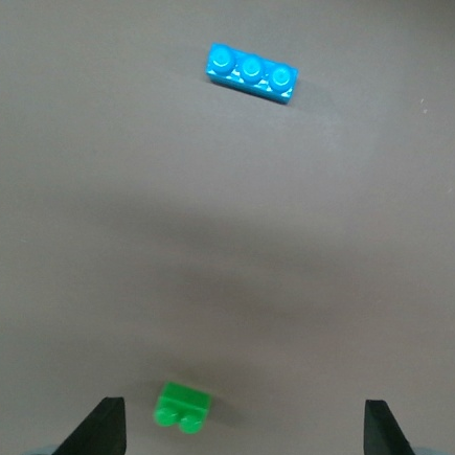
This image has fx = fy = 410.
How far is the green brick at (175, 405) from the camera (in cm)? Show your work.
Physical size ≈ 6.4 cm
Edge pixels: (158, 400), (205, 416)
Size in the image = √((205 − 158)² + (416 − 400)²) = 50 px
Distance from the camera = focal length × physical size / size in the image = 410 × 6.4 / 50 = 52.5 cm
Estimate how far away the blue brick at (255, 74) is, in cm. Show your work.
Physical size ≈ 9.2 cm
Edge pixels: (208, 60), (293, 86)
Size in the image = √((293 − 208)² + (86 − 60)²) = 89 px
Distance from the camera = focal length × physical size / size in the image = 410 × 9.2 / 89 = 42.4 cm
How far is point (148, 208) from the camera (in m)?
0.496
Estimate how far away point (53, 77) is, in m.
0.457
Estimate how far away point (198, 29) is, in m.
0.452
